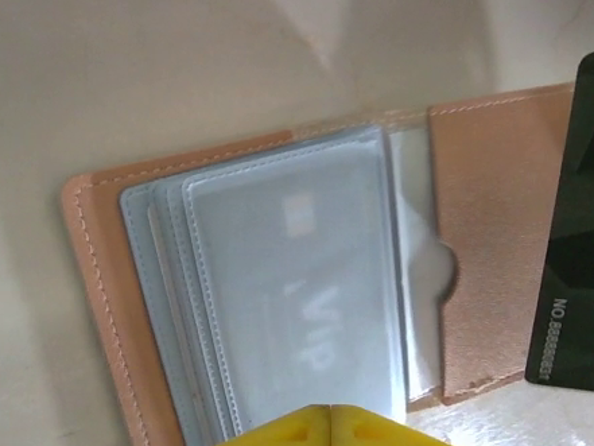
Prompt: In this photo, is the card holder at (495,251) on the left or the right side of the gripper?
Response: right

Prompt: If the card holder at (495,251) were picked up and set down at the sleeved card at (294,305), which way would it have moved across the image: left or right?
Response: left

